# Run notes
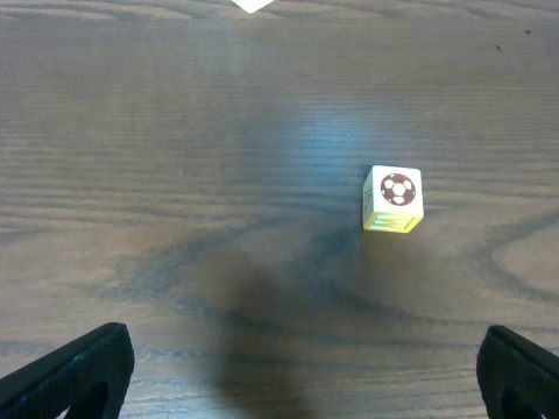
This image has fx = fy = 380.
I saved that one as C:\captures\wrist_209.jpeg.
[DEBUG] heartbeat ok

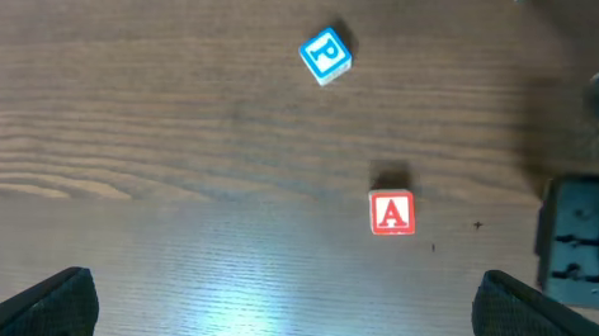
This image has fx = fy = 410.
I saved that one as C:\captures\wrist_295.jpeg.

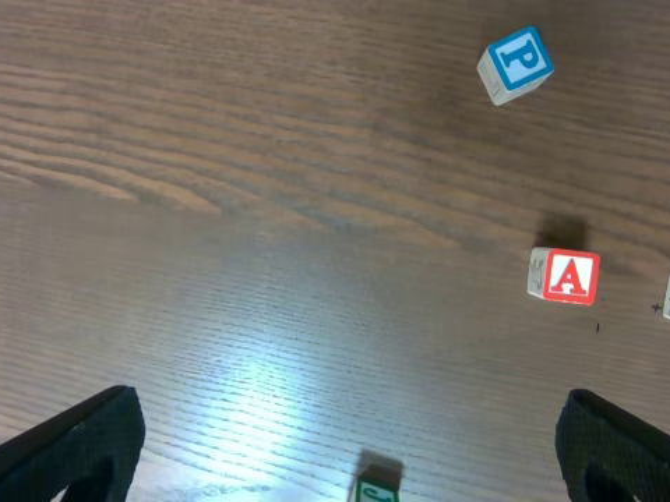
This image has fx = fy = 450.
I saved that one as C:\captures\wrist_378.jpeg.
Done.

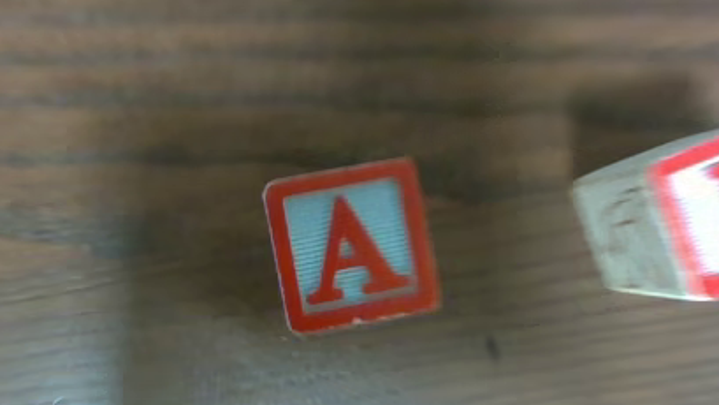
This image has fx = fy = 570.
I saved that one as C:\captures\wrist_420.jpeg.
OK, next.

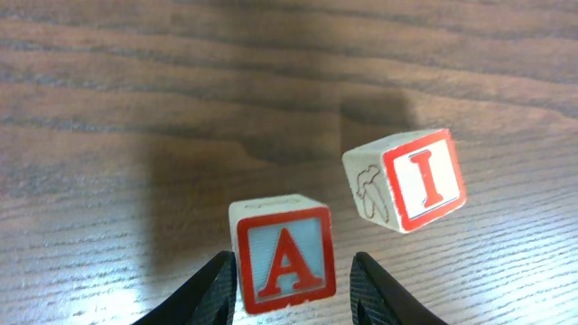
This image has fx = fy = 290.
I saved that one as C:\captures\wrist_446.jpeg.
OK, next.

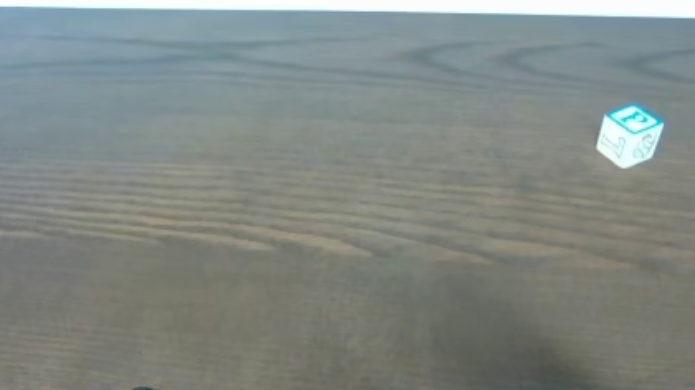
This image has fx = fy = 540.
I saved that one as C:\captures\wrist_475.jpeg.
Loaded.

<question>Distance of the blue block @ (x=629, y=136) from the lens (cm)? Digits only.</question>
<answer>34.9</answer>
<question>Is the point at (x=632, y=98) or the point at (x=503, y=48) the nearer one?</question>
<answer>point at (x=632, y=98)</answer>
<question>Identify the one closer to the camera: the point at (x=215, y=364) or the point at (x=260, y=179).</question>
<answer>point at (x=215, y=364)</answer>
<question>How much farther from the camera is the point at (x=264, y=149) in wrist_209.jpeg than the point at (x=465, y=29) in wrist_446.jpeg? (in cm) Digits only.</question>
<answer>11.9</answer>
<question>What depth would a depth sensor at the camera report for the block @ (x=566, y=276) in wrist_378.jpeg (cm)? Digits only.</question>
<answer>25.7</answer>
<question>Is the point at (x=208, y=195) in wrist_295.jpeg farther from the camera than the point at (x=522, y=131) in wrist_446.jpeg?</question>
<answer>yes</answer>
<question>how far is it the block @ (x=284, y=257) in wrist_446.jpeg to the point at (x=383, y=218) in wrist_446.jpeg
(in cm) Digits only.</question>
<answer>4.3</answer>
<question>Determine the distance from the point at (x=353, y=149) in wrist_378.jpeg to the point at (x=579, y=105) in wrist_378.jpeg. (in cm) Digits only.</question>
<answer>14.6</answer>
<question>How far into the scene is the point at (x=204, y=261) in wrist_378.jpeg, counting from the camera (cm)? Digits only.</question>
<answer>31.0</answer>
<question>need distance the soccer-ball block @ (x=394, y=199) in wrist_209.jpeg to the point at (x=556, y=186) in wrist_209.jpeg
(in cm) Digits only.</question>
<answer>13.4</answer>
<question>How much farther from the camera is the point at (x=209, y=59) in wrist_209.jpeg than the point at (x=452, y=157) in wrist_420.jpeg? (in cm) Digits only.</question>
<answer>14.9</answer>
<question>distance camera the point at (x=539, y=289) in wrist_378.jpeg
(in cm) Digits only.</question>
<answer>26.5</answer>
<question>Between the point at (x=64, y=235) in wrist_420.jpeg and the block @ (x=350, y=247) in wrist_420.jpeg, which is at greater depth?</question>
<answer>point at (x=64, y=235) in wrist_420.jpeg</answer>
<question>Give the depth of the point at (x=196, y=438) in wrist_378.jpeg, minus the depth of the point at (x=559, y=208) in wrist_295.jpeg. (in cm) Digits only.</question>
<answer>10.0</answer>
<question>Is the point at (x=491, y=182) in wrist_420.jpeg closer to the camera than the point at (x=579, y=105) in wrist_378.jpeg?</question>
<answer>yes</answer>
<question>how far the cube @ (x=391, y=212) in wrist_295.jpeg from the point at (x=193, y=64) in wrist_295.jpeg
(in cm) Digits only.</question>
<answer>20.4</answer>
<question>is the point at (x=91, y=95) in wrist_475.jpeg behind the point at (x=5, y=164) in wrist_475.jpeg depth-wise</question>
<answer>yes</answer>
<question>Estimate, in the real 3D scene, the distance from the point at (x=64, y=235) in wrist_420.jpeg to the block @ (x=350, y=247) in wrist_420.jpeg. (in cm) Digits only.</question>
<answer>7.2</answer>
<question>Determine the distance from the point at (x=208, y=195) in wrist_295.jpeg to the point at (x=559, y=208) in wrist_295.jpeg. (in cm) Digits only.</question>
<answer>24.9</answer>
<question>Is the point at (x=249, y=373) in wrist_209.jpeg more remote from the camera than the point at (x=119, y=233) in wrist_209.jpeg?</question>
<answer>no</answer>
